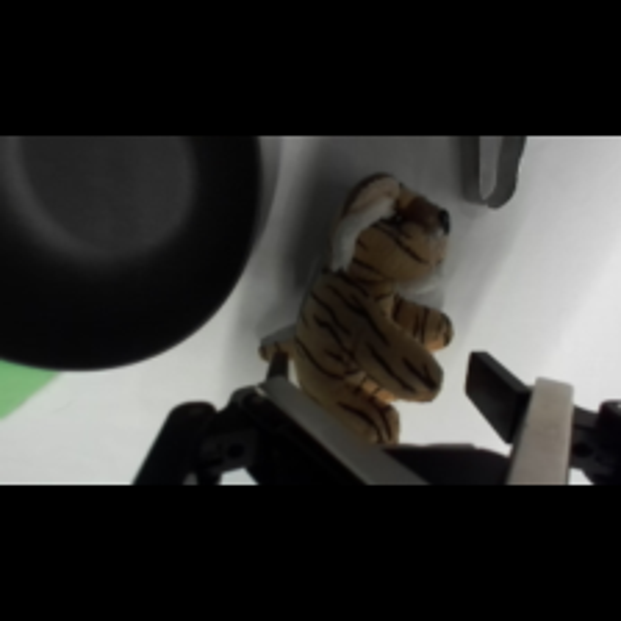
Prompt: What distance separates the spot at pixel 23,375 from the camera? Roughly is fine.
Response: about 20 centimeters

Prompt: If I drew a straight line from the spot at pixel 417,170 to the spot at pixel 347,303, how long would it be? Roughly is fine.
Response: about 9 centimeters

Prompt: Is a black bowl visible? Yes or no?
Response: yes

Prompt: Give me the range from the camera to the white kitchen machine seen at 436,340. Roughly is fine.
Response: I don't see a white kitchen machine.

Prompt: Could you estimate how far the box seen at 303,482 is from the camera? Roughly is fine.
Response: I can't find the box in this picture.

